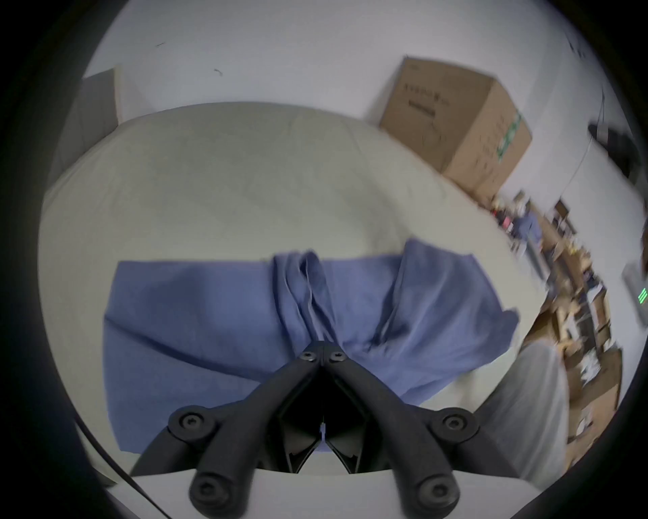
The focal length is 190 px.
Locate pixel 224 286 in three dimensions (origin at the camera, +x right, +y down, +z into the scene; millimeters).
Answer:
(-84, 22, 146)

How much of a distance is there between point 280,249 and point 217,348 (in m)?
0.118

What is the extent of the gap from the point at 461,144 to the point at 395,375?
80.0 centimetres

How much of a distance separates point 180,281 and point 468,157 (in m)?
0.927

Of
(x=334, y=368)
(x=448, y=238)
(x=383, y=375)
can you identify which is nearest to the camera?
(x=334, y=368)

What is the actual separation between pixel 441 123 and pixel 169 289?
97.7 centimetres

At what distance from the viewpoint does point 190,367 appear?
10.5cm

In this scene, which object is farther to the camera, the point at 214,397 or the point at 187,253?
the point at 187,253

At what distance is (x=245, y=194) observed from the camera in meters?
0.240

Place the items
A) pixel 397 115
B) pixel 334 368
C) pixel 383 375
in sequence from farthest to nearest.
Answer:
pixel 397 115 → pixel 383 375 → pixel 334 368

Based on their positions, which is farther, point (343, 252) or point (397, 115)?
point (397, 115)

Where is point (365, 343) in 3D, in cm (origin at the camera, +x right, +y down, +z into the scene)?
(3.3, 6.9, 14.7)

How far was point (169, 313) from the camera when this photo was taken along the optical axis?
120mm

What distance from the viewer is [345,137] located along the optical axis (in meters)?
0.520

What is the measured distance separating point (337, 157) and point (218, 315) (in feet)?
1.311

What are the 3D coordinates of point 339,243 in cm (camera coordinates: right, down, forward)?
(1.8, -2.0, 23.2)

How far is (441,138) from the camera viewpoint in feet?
1.942

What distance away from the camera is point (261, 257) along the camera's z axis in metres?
0.190

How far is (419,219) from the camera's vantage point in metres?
0.334

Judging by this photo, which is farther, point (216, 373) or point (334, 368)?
point (216, 373)

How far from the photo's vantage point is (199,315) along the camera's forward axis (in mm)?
127

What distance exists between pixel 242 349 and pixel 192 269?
0.286ft

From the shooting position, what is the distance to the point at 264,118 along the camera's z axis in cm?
48.5
